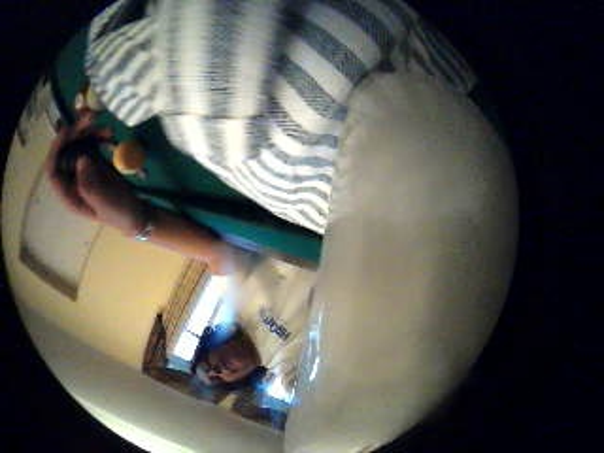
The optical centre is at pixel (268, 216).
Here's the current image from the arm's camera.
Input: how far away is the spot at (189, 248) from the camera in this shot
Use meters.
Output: 0.272m.
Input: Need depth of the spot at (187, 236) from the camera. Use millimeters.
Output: Maybe 259mm.
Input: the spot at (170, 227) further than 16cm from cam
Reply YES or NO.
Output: YES.
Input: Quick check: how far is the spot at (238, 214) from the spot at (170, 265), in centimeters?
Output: Roughly 237.6cm in a straight line.
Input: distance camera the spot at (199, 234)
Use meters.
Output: Roughly 0.284m from the viewpoint.
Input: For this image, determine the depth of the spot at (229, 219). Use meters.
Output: Estimated at 0.193m.
